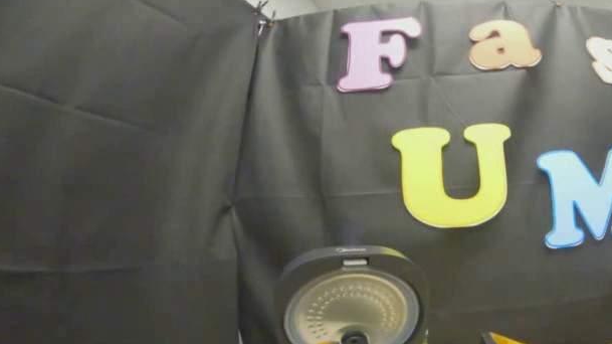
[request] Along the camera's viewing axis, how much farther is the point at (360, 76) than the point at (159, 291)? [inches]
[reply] 12.1
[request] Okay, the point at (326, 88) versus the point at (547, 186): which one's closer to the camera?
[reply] point at (547, 186)
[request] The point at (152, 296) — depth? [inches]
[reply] 29.9
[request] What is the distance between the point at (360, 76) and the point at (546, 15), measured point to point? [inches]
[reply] 32.6
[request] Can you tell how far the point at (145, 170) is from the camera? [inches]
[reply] 33.0
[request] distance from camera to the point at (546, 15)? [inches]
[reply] 34.4
